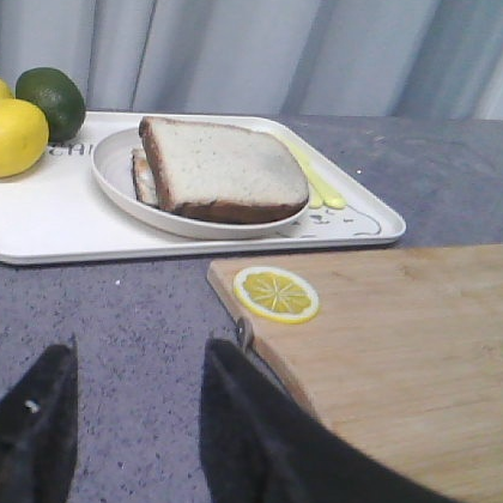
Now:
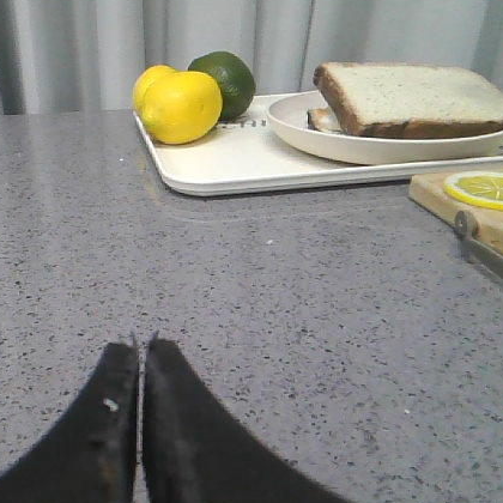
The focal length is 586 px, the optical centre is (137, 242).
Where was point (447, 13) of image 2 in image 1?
[272, 47]
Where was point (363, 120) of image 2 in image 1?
[175, 197]
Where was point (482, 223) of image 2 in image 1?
[256, 334]
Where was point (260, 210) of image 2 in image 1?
[70, 288]
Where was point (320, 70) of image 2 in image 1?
[144, 125]
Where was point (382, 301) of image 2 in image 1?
[161, 427]
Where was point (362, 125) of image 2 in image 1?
[173, 203]
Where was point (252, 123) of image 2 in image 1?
[80, 149]
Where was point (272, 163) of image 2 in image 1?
[90, 220]
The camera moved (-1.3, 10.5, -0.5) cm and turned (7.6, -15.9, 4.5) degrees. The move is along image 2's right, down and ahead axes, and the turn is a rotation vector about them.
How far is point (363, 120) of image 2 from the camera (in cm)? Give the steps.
Match in image 1: (175, 197)
Lens distortion: small
Without the rotation = (175, 197) rotated by (-7.6, 15.9, -4.5) degrees = (345, 265)
Parallax in y = 265 − 120 = 145 px
Pixels from centre = 265 − 242 = 23 px
Depth = (focal length × move down − pixels from centre × move ahead) ÷ parallax = (586 × 10.5 − 23 × (-0.5)) ÷ 145 = (6153 − (-11.5)) ÷ 145 = 6164.5 ÷ 145 = 42.5 cm
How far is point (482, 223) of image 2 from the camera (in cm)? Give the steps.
Match in image 1: (256, 334)
Lens distortion: small
Without the rotation = (256, 334) rotated by (-7.6, 15.9, -4.5) degrees = (459, 413)
Parallax in y = 413 − 223 = 190 px
Pixels from centre = 413 − 242 = 171 px
Depth = (focal length × move down − pixels from centre × move ahead) ÷ parallax = (586 × 10.5 − 171 × (-0.5)) ÷ 190 = (6153 − (-85.5)) ÷ 190 = 6238.5 ÷ 190 = 32.8 cm
